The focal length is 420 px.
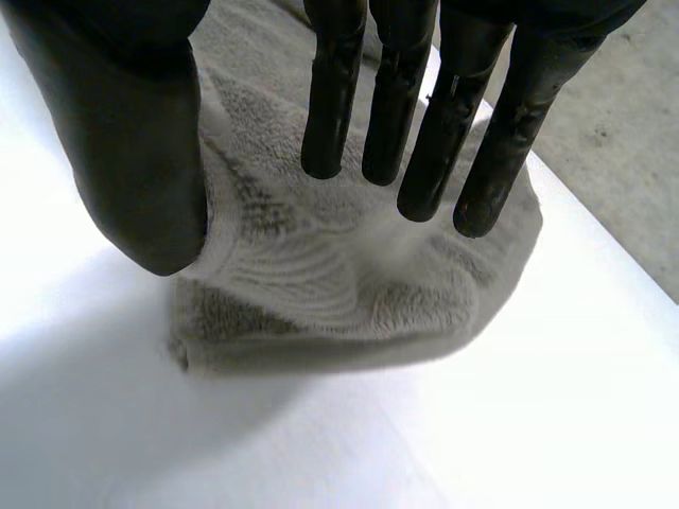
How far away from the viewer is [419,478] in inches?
6.63

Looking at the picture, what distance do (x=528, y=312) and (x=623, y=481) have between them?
11.0 centimetres

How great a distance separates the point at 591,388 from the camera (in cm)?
28.2

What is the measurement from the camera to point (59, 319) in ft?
0.428

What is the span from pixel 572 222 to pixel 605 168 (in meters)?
0.129

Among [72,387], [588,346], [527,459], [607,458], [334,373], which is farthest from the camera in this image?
[588,346]

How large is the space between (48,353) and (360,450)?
0.112m

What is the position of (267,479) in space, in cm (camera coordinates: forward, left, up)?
(13.6, 2.2, -7.5)

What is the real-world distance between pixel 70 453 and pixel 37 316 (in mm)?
43

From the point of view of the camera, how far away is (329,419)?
16.0cm

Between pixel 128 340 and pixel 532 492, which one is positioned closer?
pixel 128 340

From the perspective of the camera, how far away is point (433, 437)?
184 millimetres

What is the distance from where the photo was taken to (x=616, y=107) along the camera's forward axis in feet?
1.777

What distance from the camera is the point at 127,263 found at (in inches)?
5.99

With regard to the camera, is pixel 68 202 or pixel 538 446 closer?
pixel 68 202

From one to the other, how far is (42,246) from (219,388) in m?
0.077

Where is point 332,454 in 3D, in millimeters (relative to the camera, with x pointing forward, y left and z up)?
(154, 1, -75)

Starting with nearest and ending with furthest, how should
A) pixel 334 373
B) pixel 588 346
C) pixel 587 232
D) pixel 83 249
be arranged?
1. pixel 83 249
2. pixel 334 373
3. pixel 588 346
4. pixel 587 232

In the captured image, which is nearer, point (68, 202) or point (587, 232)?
point (68, 202)

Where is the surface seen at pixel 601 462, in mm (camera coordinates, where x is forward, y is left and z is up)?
(241, -154, -123)

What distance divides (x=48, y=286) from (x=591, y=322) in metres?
0.377

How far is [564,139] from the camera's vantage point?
58.8cm

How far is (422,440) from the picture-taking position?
0.588ft
